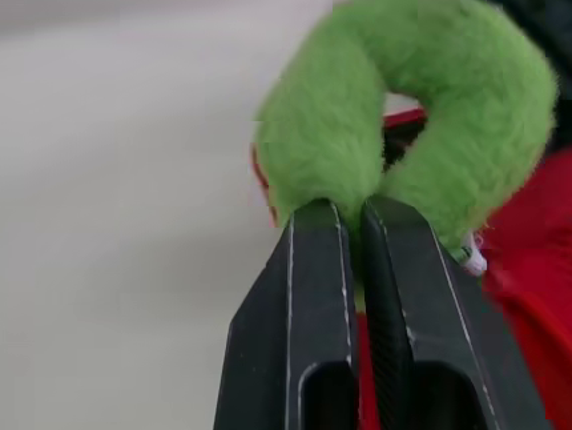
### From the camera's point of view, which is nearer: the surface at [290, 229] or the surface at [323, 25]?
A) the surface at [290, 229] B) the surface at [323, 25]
A

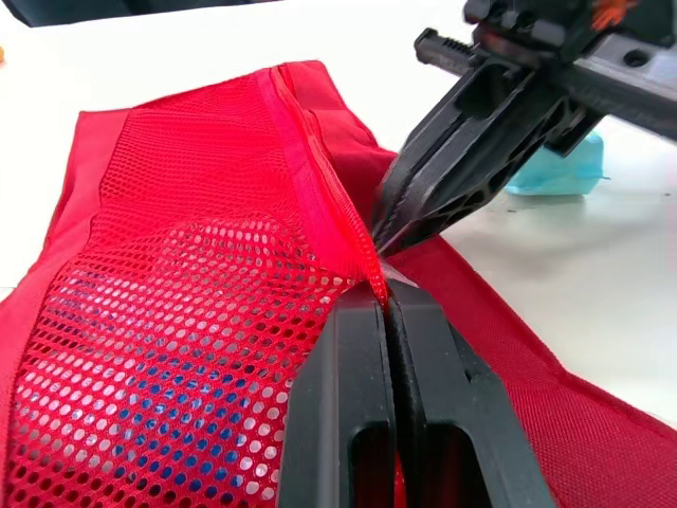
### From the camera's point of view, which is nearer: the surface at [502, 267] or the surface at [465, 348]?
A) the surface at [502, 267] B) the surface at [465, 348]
B

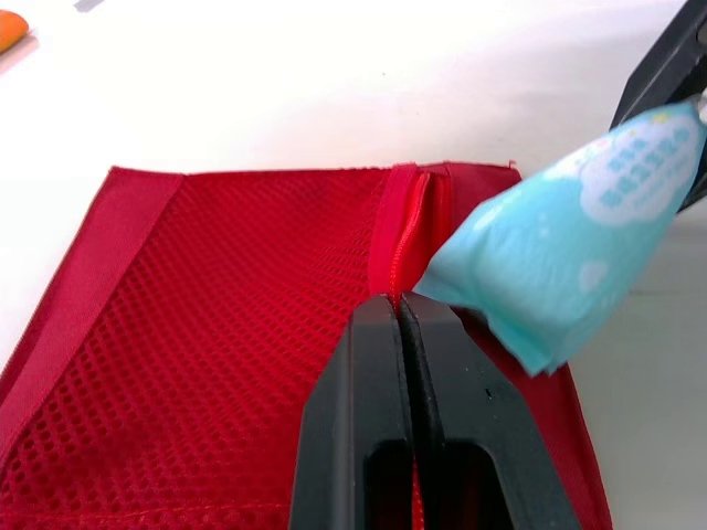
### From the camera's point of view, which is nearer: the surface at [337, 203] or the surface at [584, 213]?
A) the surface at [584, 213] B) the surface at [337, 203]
A

